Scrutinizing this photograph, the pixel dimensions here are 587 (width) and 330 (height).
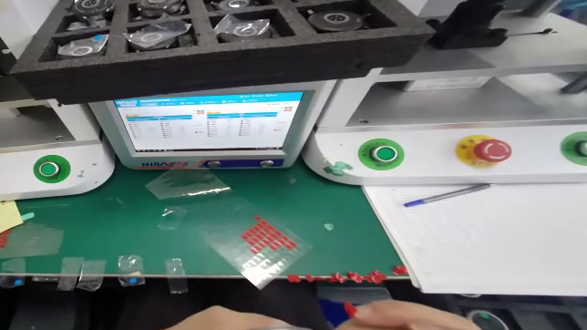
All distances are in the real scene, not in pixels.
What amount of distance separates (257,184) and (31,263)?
1.188 feet

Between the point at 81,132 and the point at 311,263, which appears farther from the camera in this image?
the point at 311,263

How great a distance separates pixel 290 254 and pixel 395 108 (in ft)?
1.054

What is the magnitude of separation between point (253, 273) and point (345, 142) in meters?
0.268

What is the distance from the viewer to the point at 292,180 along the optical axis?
19.78 inches

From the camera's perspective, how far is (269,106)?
0.358 meters

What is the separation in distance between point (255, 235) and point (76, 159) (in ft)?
0.985

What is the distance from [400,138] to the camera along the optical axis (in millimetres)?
507

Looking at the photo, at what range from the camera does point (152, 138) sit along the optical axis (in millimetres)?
370

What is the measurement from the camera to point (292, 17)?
24.8 centimetres

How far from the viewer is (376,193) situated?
1.697ft

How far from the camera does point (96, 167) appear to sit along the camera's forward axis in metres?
0.378

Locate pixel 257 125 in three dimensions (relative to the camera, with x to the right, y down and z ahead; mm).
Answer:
(-43, -68, 390)

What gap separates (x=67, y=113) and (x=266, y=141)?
27.6 cm

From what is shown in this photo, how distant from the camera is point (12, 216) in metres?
0.337

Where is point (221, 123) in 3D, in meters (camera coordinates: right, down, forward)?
(-0.087, -0.071, 0.371)

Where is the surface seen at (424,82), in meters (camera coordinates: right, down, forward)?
(0.177, -0.164, 0.535)

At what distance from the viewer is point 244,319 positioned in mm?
175

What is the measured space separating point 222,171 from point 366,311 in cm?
33.1
